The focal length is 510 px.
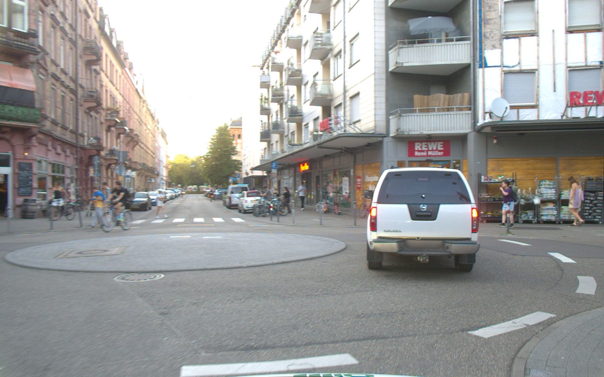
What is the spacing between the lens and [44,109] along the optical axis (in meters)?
25.8

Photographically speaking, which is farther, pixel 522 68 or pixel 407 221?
pixel 522 68

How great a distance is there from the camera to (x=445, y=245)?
794cm

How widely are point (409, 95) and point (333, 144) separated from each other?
16.5 feet

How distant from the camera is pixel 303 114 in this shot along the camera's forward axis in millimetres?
36873

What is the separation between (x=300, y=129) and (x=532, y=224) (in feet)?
76.3

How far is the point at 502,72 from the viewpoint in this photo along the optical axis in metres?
20.5

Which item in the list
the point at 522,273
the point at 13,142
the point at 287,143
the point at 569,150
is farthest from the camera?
the point at 287,143

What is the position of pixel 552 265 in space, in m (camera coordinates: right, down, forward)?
(4.63, 1.44, 9.60)

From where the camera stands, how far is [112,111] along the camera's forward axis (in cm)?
5059

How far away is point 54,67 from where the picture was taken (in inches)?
1203

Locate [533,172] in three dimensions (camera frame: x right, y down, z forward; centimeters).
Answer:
(901, -48, 2021)

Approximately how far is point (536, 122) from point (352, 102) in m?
9.93

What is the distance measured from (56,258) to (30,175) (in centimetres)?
1801

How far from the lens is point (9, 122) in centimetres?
2421

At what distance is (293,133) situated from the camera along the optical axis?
4163 cm

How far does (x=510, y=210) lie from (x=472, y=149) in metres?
3.74

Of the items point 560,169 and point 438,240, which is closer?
point 438,240

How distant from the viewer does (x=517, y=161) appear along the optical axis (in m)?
20.3

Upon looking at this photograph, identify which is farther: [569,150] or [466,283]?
[569,150]

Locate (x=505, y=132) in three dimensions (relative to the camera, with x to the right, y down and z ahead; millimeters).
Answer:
(7376, -1895, 18918)

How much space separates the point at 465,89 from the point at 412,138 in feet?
9.67

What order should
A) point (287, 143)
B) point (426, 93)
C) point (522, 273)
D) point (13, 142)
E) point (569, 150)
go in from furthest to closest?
1. point (287, 143)
2. point (13, 142)
3. point (426, 93)
4. point (569, 150)
5. point (522, 273)
